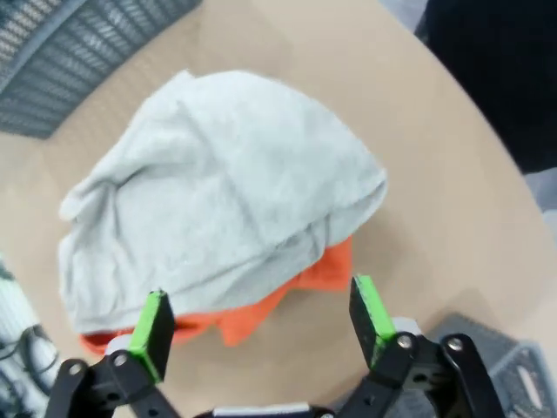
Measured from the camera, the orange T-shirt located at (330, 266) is 10.0 inches away.
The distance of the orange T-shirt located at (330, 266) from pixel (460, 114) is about 8.8 inches.
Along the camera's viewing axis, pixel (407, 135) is 11.8 inches out.
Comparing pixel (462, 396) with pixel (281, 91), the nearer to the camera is pixel (462, 396).
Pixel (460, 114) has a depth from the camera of 11.6 inches.
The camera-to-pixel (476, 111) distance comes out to 11.5 inches.
